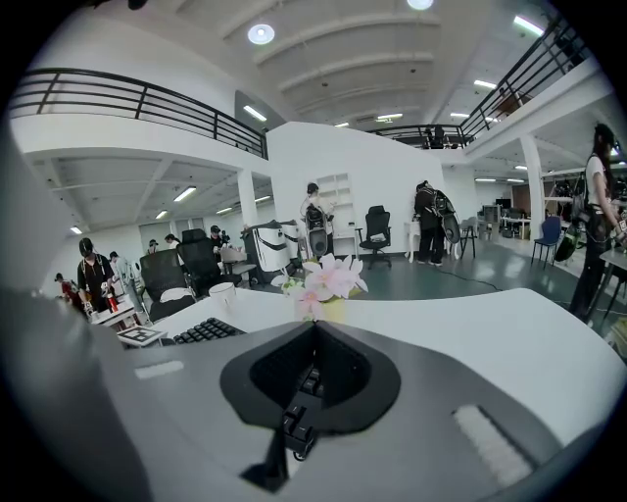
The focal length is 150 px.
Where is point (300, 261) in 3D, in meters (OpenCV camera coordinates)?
(-0.318, 0.255, 3.048)

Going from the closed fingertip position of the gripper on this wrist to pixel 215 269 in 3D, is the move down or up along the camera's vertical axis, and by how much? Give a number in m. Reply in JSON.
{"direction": "down", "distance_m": 0.214}

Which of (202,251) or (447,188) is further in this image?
(447,188)

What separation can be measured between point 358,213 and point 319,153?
1511 millimetres

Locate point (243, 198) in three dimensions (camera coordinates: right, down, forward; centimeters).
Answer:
(-145.7, -102.1, 272.9)

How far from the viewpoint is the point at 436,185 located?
224.8 cm

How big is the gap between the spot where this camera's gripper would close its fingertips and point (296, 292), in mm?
134

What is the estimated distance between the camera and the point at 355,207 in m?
2.834

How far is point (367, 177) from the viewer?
8.664 ft

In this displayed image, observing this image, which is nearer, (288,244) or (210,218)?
(288,244)

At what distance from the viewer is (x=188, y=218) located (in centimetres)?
446.5

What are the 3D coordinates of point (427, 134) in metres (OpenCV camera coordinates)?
(3.156, -3.221, 2.933)

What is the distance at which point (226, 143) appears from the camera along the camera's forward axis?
7.038 feet

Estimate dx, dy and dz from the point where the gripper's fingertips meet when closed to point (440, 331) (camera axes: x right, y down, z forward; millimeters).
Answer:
(263, 117, 120)

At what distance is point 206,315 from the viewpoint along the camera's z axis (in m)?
0.408

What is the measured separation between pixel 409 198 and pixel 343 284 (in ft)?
9.916

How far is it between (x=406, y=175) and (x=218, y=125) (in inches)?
150.09

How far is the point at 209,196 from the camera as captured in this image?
155.12 inches

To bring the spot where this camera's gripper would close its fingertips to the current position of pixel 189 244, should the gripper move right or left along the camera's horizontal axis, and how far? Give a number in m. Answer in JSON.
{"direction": "left", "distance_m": 1.535}

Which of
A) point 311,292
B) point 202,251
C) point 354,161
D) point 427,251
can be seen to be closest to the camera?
point 311,292

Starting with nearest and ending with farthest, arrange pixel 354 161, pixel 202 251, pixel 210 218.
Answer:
1. pixel 202 251
2. pixel 354 161
3. pixel 210 218

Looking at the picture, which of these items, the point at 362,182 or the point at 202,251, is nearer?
the point at 202,251

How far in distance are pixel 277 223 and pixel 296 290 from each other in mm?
2459

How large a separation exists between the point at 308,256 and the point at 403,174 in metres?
2.470

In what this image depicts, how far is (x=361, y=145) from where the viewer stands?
2.532 meters

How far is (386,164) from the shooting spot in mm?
2471

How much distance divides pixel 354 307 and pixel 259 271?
2.286m
